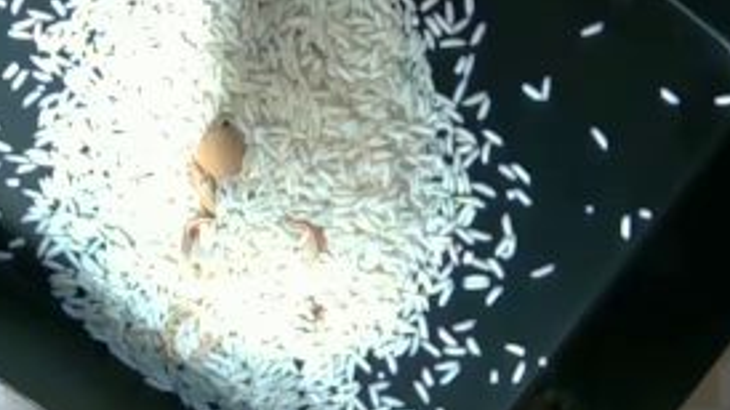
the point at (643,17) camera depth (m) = 0.246
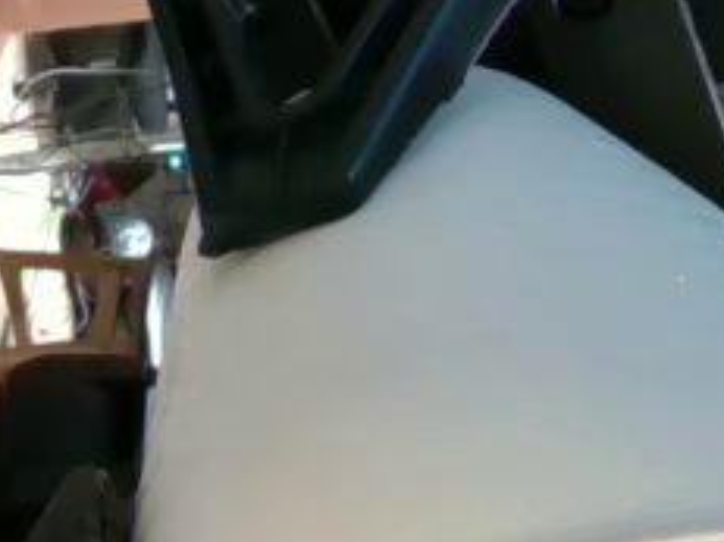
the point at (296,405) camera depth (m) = 0.065
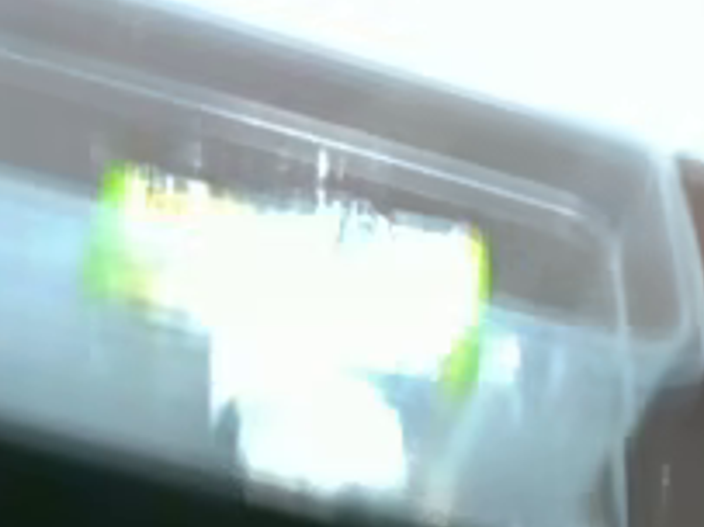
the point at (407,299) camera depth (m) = 0.260
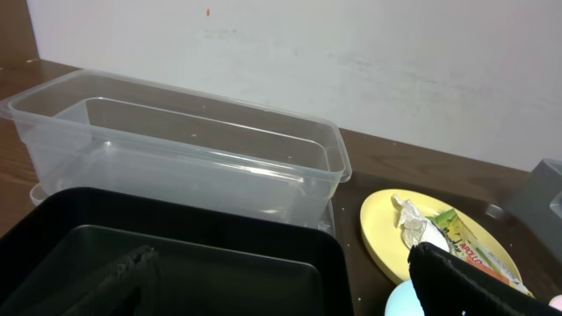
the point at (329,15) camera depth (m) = 0.495
